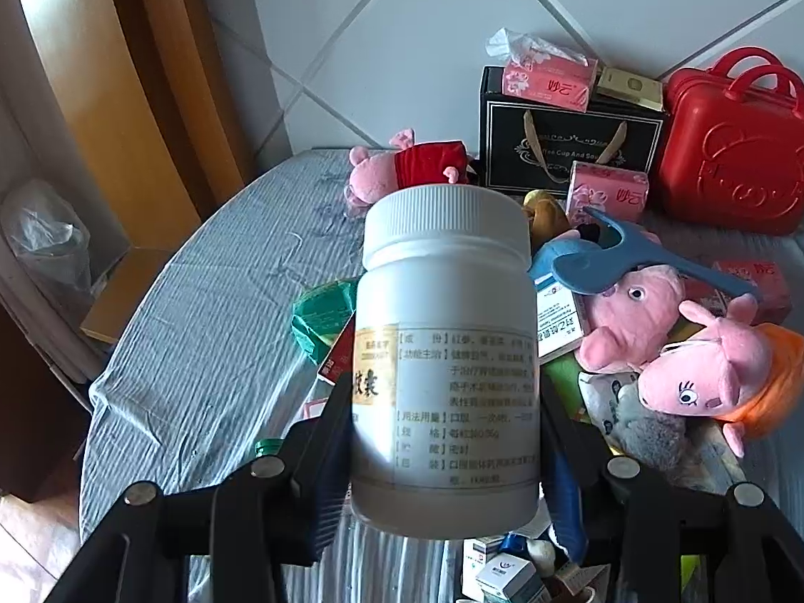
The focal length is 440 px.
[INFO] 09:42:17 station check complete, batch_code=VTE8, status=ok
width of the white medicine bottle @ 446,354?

The white medicine bottle @ 446,354: about 42 mm.

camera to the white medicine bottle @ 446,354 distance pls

The white medicine bottle @ 446,354 sits about 88 mm away.

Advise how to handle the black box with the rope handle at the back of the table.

Clear off the items resting on top before lifting it, so they don't fall.

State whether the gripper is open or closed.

Closed on an object

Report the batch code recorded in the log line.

The batch code is VTE8.

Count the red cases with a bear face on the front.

There is one red case with a bear face.

